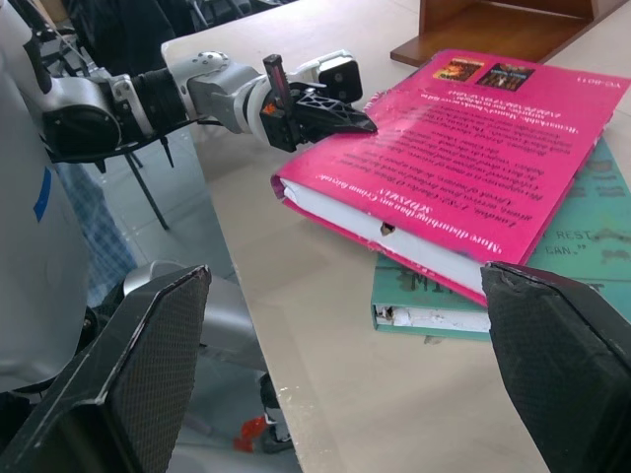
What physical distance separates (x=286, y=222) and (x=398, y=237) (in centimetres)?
13.3

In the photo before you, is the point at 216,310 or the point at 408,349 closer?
the point at 408,349

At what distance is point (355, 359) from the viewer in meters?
0.24

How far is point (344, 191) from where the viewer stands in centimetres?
24.8

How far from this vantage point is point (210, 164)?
0.42 m

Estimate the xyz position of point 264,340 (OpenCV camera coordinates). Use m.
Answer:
(-0.031, 0.070, 0.263)

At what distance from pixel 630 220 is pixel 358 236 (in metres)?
0.17

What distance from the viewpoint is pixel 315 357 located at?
24.7 cm

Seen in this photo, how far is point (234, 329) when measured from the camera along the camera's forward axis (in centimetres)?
48.4

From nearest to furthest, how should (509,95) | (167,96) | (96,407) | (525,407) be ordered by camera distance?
1. (96,407)
2. (525,407)
3. (509,95)
4. (167,96)

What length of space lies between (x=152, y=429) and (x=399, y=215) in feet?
0.60

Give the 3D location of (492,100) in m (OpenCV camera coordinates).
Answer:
(0.139, -0.105, 0.296)

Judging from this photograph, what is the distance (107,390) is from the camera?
57mm

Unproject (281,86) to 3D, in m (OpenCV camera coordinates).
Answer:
(-0.023, -0.120, 0.309)

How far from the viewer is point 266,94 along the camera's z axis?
0.35 m

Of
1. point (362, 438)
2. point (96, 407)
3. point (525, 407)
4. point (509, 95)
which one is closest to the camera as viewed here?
point (96, 407)

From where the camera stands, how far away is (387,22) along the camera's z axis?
0.58 meters

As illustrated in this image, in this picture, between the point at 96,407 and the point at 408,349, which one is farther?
the point at 408,349

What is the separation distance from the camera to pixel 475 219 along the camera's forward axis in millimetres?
215

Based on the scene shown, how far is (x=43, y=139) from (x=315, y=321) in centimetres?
31.4

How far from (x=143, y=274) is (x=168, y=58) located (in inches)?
15.22

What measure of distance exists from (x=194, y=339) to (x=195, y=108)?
368 millimetres

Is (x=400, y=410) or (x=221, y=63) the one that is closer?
(x=400, y=410)
